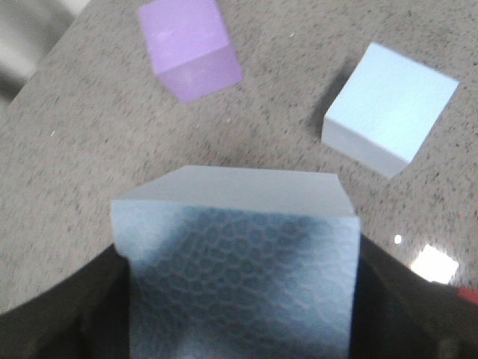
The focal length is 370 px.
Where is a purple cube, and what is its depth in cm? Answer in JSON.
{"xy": [188, 41], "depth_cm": 27.2}
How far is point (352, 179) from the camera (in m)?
0.286
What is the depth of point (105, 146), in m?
0.333
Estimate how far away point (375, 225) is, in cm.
27.5
